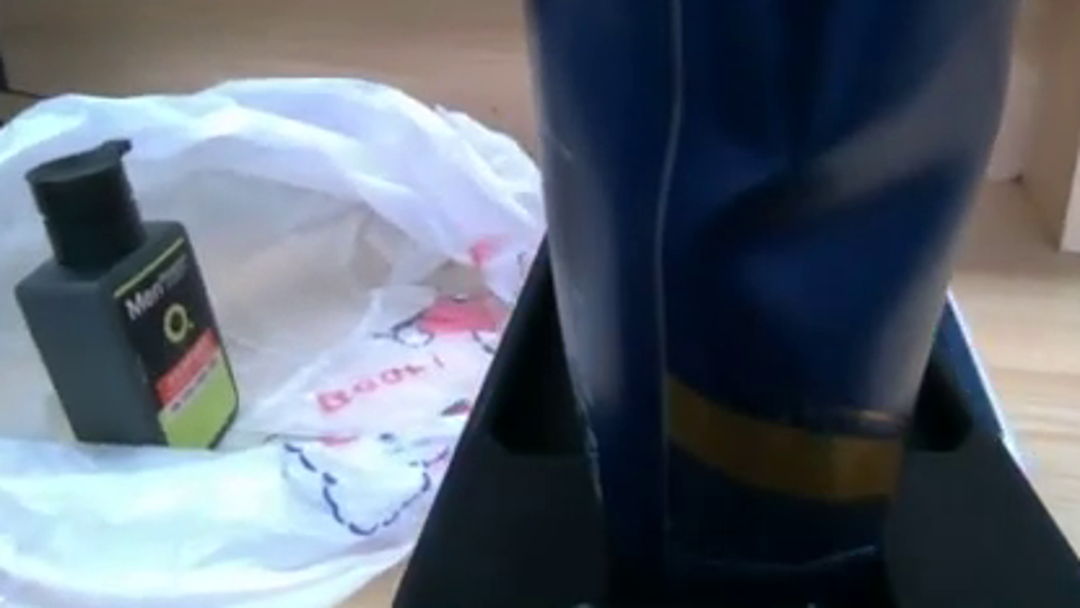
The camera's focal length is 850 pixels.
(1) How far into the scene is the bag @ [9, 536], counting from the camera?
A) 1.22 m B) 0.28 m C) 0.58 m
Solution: B)
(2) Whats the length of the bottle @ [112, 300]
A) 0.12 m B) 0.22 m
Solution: A)
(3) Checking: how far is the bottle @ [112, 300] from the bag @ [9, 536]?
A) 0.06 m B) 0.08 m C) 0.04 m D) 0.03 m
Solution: B)
